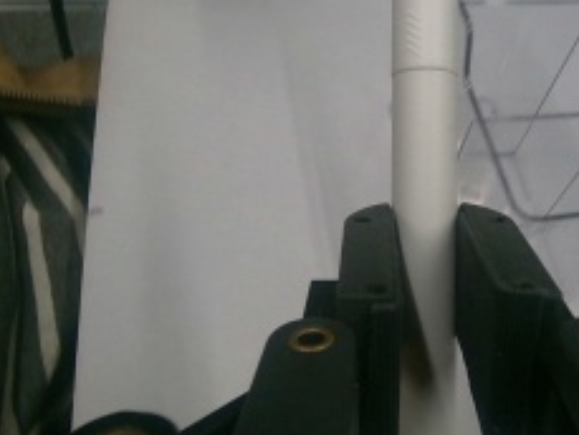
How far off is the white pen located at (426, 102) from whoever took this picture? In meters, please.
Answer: about 0.084m
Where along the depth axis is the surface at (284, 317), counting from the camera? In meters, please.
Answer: about 0.229m
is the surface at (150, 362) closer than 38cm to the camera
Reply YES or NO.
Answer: YES
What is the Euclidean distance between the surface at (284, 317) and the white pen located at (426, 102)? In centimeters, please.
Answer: about 15.8cm
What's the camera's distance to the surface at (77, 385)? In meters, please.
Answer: about 0.215m
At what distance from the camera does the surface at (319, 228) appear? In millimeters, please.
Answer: about 251mm
